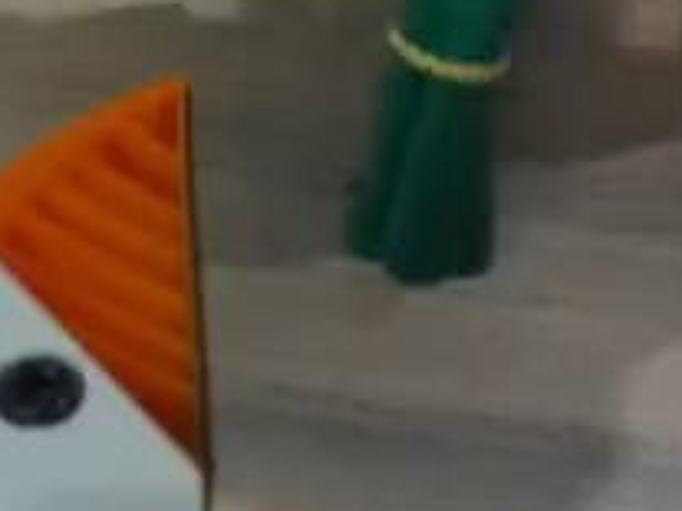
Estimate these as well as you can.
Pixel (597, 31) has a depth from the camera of 0.17m.
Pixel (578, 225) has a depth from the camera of 0.19m.
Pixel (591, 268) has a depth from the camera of 0.19m.
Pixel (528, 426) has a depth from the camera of 0.20m.
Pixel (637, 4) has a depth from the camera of 0.17m.
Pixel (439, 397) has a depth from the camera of 0.20m.
